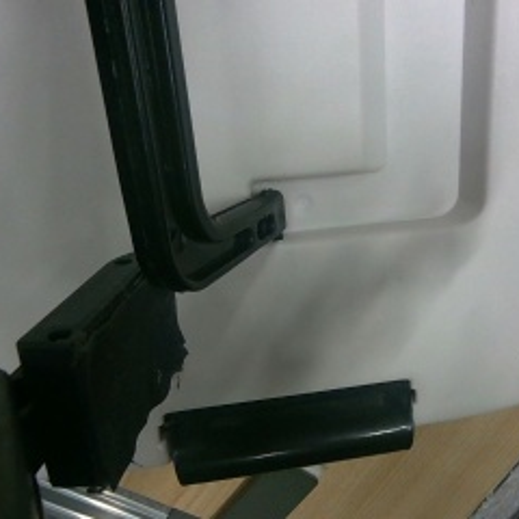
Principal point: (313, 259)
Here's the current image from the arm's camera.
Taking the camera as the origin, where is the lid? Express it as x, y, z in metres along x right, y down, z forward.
(0.016, -0.035, 0.119)
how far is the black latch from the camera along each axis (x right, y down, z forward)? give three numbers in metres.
(-0.007, 0.049, 0.135)
